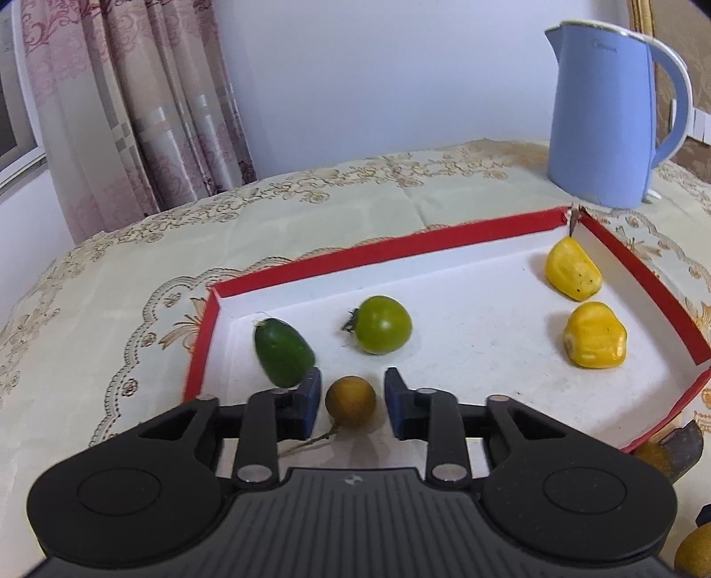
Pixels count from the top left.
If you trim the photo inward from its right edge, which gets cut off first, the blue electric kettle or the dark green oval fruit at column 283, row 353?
the blue electric kettle
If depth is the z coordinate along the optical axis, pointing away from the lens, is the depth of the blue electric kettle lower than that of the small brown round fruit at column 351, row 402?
no
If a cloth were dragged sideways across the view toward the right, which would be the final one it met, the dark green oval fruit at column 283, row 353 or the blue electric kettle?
the blue electric kettle
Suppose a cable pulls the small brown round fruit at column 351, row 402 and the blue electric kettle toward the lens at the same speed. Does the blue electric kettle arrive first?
no
